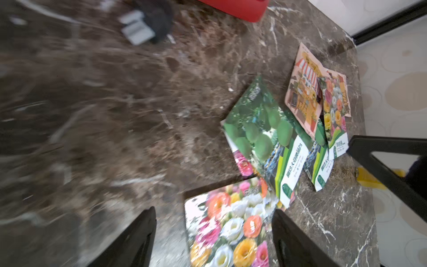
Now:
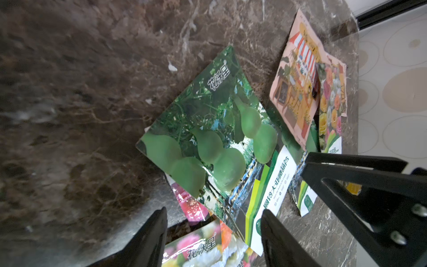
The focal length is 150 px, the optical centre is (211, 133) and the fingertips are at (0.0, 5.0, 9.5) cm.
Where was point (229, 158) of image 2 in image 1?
[263, 140]
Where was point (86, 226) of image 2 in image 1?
[200, 167]
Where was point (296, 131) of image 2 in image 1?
[306, 126]
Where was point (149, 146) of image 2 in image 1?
[226, 128]
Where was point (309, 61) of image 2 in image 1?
[311, 76]
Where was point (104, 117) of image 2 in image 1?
[204, 115]
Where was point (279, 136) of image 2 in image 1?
[293, 128]
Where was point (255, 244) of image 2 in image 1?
[283, 200]
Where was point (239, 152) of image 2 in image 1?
[268, 137]
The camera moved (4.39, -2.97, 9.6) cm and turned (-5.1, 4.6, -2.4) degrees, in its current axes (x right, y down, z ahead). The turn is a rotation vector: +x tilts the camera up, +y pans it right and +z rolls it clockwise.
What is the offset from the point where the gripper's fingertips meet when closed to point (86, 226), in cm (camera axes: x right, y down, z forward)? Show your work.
In image 1: (200, 167)
Lens distortion: small
Corrected for the turn = (200, 167) rotated by (5.1, -4.6, 2.4) degrees = (187, 153)
Shift in x = 187 - 86 = 101 px
Pixels from centre = 187 - 211 = -24 px
Depth = (focal length * move right - pixels from centre * move ahead) / shift = (150 * 4.39 - (-24) * 9.6) / 101 = (658.5 - (-230.4)) / 101 = 888.9 / 101 = 8.8 cm
Right of the camera ≈ -7.4 cm
Down from the camera ≈ 5.1 cm
From the fingertips = (right, down, depth) - fingertips = (-7.4, 5.1, 8.8) - (0.0, 5.0, 9.5) = (-7.4, 0.1, -0.7) cm
Would closing now pinch that exact spot? no
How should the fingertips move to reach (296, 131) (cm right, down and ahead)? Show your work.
In image 1: (306, 126)
Lens distortion: small
Corrected for the turn = (306, 126) rotated by (5.1, -4.6, 2.4) degrees = (291, 117)
Shift in y = 117 - 131 = -14 px
Pixels from centre = 117 - 133 = -16 px
Depth = (focal length * move down - pixels from centre * move ahead) / shift = (150 * (-2.97) - (-16) * 9.6) / (-14) = (-445.5 - (-153.6)) / (-14) = -291.9 / (-14) = 20.8 cm
Right of the camera = (x - centre x) * depth / focal length = (296 - 211) * 20.8 / 150 = 11.8 cm
Down from the camera = (y - centre y) * depth / focal length = (131 - 133) * 20.8 / 150 = -0.3 cm
From the fingertips = (right, down, depth) - fingertips = (11.8, -0.3, 20.8) - (0.0, 5.0, 9.5) = (11.8, -5.3, 11.3) cm
Would closing now pinch that exact spot? no
